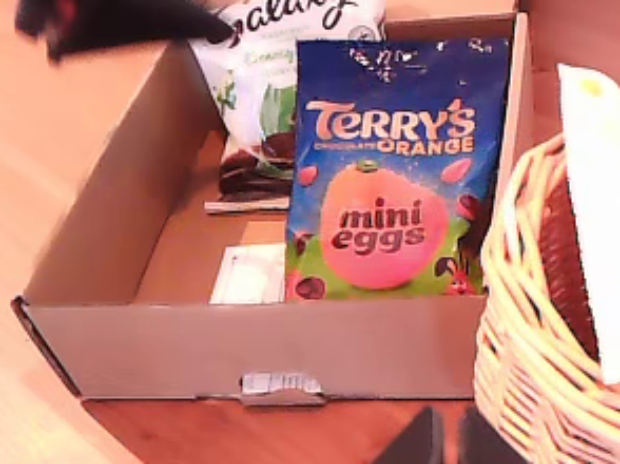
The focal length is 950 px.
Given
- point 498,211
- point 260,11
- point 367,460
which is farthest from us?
point 260,11

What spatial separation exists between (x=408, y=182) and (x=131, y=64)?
0.944 feet

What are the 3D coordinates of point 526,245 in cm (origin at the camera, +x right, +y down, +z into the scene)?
(6.6, 0.4, 28.8)

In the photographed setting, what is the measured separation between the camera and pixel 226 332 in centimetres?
39.1

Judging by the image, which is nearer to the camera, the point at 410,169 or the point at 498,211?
the point at 498,211

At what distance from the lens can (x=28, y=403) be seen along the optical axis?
45.4 centimetres

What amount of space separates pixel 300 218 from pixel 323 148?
0.039 metres

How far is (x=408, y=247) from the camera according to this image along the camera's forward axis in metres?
0.418

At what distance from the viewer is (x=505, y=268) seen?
0.278m

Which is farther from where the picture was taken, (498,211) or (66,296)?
(66,296)

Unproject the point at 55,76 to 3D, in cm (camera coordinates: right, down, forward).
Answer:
(-16.8, -10.4, 66.9)

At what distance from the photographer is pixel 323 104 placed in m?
0.474

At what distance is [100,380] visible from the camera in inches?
17.05

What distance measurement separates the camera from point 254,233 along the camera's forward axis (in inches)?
19.69

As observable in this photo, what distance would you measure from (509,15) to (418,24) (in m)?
0.049

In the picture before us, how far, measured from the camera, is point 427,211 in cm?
42.7

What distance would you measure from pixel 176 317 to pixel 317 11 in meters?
0.192

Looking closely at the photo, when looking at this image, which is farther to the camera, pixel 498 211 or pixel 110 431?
pixel 110 431

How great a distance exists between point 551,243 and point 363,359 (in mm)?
101

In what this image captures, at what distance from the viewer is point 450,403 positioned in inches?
15.50

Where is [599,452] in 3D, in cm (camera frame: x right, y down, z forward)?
(7.4, 5.7, 23.7)

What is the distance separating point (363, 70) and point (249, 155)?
0.077 metres

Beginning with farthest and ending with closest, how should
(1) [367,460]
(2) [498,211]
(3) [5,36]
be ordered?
(3) [5,36]
(1) [367,460]
(2) [498,211]
